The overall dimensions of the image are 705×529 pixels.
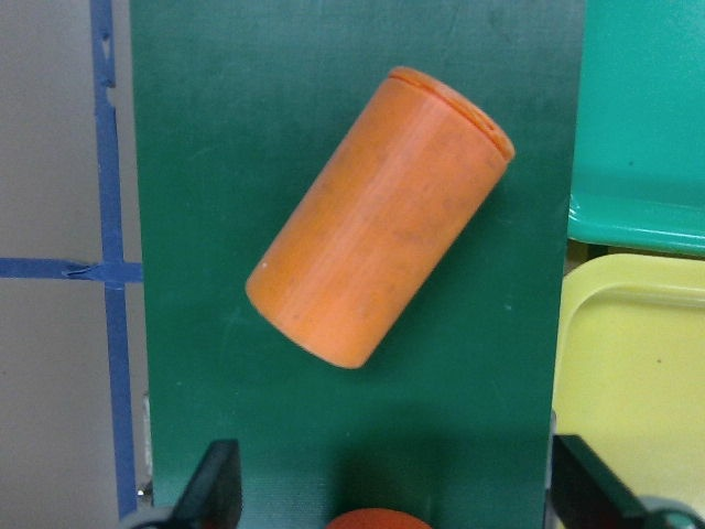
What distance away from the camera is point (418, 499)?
19.5cm

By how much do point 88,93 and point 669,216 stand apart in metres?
0.275

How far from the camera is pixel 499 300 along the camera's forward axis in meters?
0.183

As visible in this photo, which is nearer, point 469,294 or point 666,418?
point 469,294

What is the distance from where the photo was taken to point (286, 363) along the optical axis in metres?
0.186

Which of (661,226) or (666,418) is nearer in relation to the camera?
(661,226)

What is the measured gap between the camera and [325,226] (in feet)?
0.457

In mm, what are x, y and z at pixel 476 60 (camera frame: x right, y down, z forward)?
(40, -68, 170)

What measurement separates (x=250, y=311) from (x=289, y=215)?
0.037 m

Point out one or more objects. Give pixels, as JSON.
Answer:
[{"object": "orange cylinder", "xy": [377, 521]}]

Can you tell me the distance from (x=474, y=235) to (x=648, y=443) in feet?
0.572

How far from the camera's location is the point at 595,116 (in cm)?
23.9

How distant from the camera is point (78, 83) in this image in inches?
9.40

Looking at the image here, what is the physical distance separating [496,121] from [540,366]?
89 mm

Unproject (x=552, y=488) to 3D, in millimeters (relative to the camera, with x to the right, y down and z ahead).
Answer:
(56, 64, 146)

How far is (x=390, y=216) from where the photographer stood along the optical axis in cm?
13.6

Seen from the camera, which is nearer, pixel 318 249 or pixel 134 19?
pixel 318 249

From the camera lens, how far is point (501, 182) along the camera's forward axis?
0.176m
